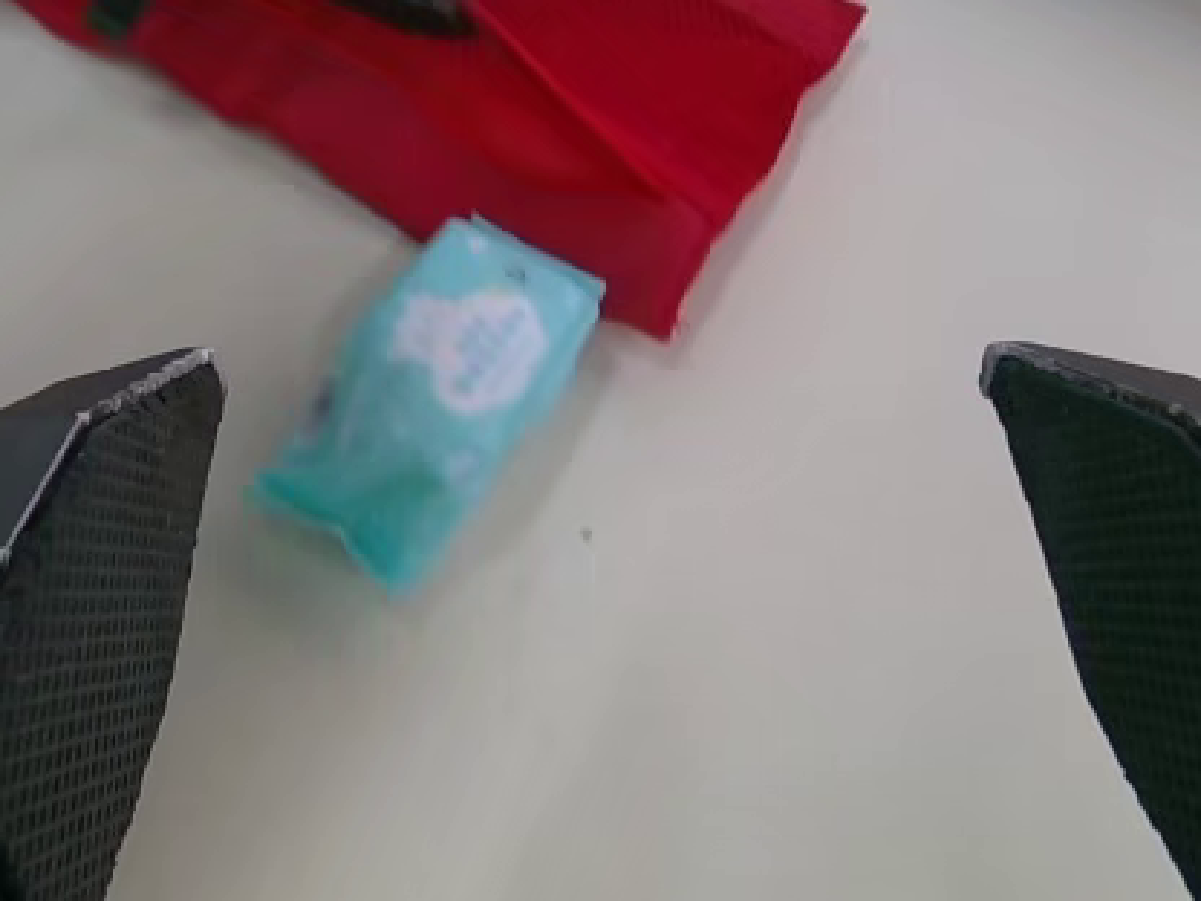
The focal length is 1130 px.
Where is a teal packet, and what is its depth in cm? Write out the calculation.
Pixel: (463, 353)
Opposite edges: (350, 338), (512, 448)
Span in pixels = √((512 - 350)² + (448 - 338)²) = 196 px
Actual span ≈ 4.5 cm
Depth = focal length × actual span / span in pixels = 1130 × 4.5 / 196 = 25.9 cm
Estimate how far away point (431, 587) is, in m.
0.238
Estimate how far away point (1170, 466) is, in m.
0.074
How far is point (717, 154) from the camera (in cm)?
32.6
